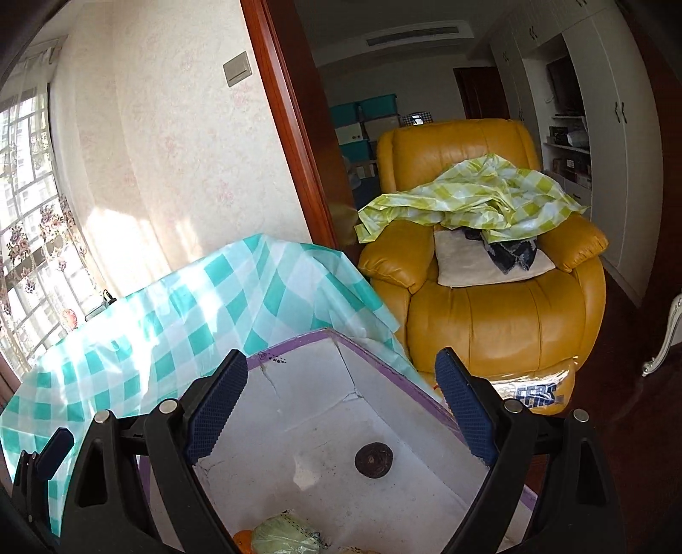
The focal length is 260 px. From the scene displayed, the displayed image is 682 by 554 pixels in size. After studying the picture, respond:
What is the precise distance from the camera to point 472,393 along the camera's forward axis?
0.253 feet

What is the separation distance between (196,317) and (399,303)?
0.562m

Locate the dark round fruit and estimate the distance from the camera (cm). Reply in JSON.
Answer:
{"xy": [374, 459], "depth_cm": 21.4}

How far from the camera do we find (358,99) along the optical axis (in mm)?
3586

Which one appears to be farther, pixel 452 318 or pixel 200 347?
pixel 452 318

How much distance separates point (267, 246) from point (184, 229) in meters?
0.669

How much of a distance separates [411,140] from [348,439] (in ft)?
4.046

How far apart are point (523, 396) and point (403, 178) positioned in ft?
3.429

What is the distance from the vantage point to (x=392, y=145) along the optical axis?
1188 mm

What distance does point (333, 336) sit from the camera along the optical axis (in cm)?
26.6

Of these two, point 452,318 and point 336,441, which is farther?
point 452,318

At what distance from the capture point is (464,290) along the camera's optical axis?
769 millimetres

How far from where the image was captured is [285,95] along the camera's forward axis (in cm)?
53.1

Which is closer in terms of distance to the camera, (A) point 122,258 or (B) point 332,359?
(B) point 332,359

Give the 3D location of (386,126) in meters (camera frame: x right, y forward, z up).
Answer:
(0.643, 3.366, 2.317)

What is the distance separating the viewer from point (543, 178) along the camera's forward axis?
752mm

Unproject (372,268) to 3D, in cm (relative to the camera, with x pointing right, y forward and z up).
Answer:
(9.2, 81.3, 4.5)

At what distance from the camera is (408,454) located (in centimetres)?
22.8
